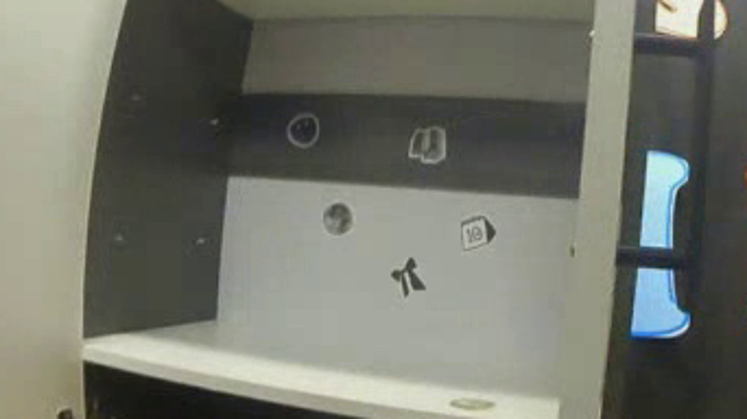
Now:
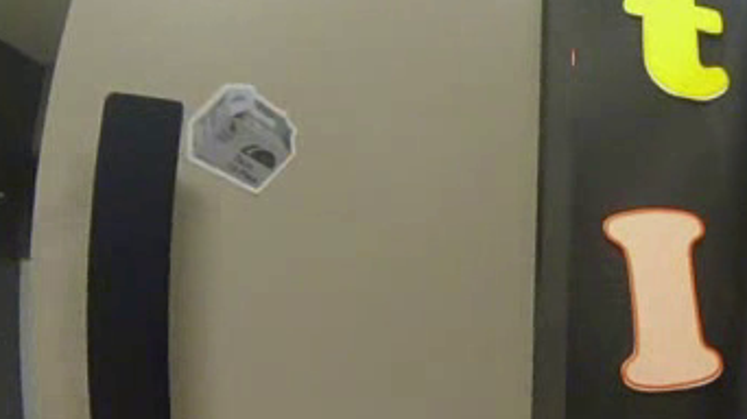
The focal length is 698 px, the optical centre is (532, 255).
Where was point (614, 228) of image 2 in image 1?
out of view
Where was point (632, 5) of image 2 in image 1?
out of view
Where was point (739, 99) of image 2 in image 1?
out of view
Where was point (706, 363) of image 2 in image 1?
out of view
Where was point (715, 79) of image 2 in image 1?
out of view
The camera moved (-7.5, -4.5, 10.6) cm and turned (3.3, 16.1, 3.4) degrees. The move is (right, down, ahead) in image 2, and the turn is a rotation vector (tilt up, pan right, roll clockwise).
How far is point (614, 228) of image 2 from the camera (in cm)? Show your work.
Match in image 1: out of view, so can't triangulate
Depth ≈ 101.7 cm
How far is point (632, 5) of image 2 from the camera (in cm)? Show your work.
Match in image 1: out of view, so can't triangulate
Depth ≈ 113.0 cm
